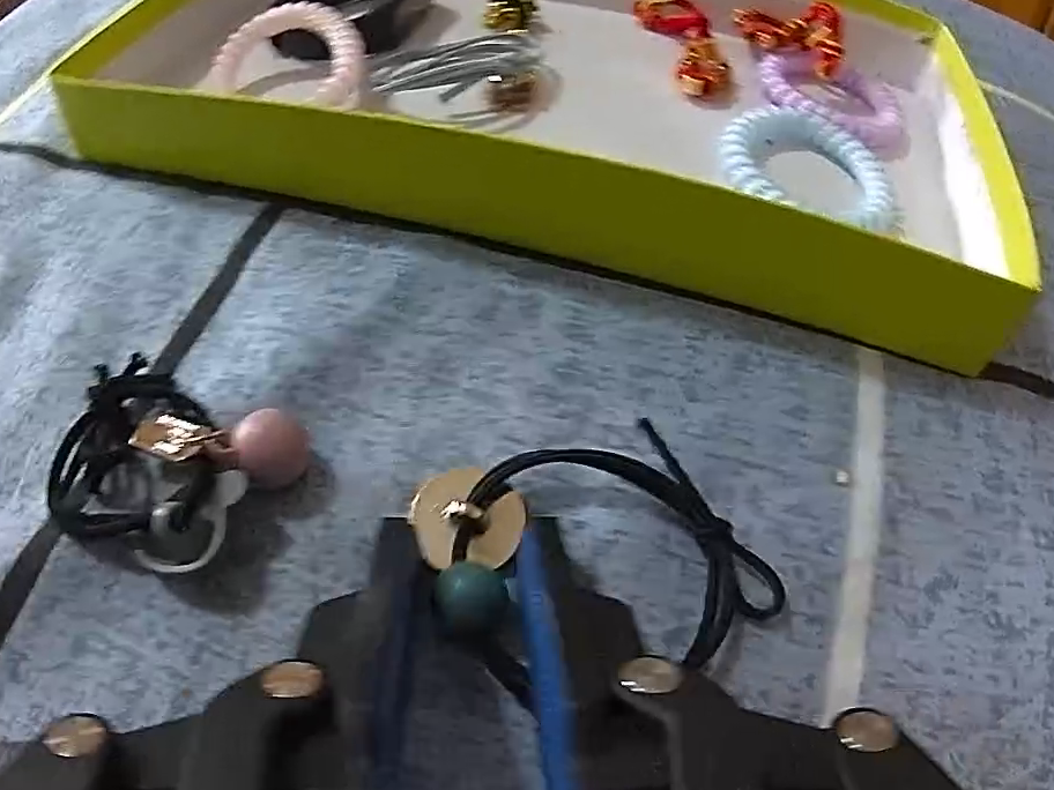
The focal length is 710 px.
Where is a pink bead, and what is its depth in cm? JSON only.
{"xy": [271, 446], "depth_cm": 12.9}
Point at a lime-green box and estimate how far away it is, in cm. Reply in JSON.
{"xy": [688, 232], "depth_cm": 14.6}
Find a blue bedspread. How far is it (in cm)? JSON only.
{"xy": [1041, 560], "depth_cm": 11.2}
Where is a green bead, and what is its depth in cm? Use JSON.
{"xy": [469, 591], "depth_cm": 11.1}
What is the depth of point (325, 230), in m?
0.176
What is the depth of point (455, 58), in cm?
22.3
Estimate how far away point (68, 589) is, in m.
0.120
